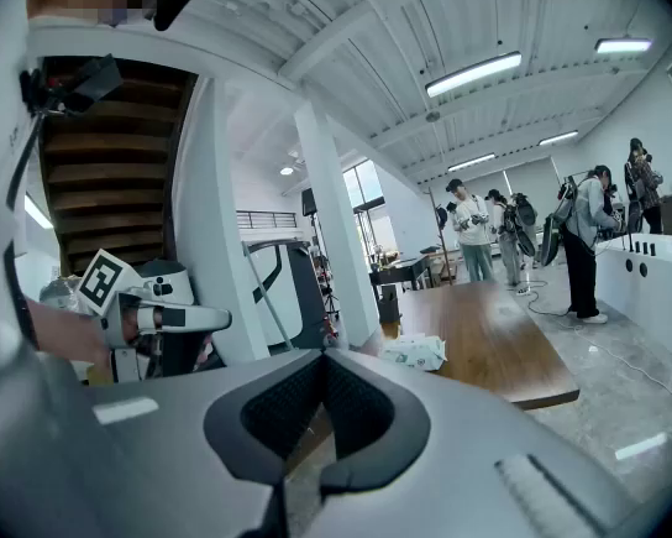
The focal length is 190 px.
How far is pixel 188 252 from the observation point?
4.795 feet

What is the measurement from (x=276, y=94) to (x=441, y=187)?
5162 millimetres

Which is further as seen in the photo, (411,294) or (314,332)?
(314,332)

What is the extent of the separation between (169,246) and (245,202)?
482.3 centimetres

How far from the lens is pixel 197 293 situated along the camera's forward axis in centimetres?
145.9

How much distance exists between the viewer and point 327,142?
1.474 m

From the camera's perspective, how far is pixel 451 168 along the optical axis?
11.629 ft

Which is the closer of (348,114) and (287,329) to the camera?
(287,329)

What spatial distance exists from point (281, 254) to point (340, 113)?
189.9cm

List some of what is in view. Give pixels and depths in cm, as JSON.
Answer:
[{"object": "pack", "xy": [416, 351], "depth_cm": 44.9}]

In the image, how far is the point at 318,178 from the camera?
1488mm

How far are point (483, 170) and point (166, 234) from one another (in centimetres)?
641.4

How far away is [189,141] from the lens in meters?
1.183

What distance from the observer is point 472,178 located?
13.059ft

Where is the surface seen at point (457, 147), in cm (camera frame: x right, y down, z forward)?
(268.3, -256.5, 318.3)

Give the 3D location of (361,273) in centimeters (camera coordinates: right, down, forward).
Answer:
(20.8, 4.1, 152.1)

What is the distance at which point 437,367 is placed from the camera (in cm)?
41.5

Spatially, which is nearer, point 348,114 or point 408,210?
point 348,114
